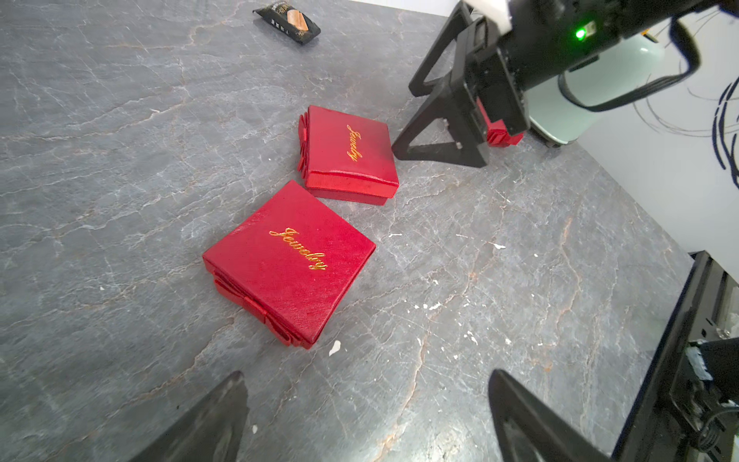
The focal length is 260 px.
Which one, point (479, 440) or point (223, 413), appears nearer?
point (223, 413)

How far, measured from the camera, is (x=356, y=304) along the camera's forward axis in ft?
0.698

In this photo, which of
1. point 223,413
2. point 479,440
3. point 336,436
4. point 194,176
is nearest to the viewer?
point 223,413

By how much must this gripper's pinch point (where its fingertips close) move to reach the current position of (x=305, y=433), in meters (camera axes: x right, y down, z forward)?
(-0.039, 0.066, 0.066)

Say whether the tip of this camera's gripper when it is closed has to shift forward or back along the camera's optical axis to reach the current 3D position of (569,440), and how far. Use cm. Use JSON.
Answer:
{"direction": "back", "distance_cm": 3.3}

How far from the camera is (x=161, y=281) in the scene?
0.573ft

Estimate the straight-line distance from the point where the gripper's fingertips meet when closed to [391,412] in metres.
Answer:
0.112

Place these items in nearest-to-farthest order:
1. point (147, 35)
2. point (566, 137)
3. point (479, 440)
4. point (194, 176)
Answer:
point (479, 440) → point (194, 176) → point (147, 35) → point (566, 137)

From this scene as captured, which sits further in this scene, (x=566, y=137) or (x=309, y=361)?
(x=566, y=137)

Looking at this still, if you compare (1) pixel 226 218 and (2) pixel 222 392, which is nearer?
(2) pixel 222 392

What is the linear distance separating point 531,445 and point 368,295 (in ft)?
0.509

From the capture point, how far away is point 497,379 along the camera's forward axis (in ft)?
0.291

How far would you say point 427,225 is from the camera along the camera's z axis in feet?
0.927

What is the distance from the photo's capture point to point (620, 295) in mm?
336

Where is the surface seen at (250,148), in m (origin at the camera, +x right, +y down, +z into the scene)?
(-0.114, -0.078, 0.253)

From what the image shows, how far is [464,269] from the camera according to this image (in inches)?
10.63

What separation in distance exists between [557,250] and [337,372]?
12.60 inches

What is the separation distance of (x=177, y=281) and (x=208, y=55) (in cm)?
25.7

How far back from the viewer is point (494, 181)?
0.368m

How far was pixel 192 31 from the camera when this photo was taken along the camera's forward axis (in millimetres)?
307

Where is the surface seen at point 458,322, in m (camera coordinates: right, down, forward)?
(0.084, 0.076, 0.237)

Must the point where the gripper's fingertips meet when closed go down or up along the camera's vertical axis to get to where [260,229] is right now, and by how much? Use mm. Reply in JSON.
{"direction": "up", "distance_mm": 53}

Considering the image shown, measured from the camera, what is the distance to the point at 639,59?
1.179 ft

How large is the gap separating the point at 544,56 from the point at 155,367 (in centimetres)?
30.2

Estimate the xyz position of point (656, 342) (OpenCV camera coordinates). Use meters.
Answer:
(0.354, 0.125, 0.316)

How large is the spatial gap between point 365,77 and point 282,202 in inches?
11.15

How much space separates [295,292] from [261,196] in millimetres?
106
